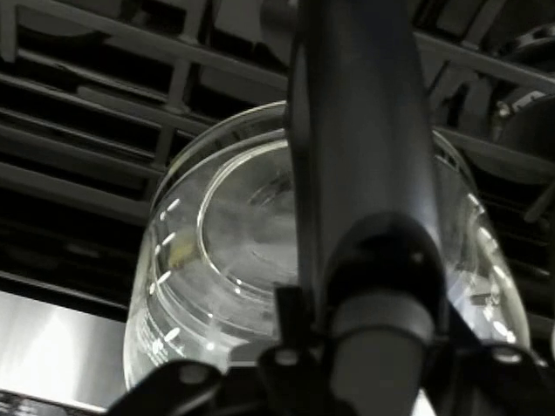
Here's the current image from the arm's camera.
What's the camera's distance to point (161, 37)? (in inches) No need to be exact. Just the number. 15
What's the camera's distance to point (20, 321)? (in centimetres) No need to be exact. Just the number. 41
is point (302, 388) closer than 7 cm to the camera No.
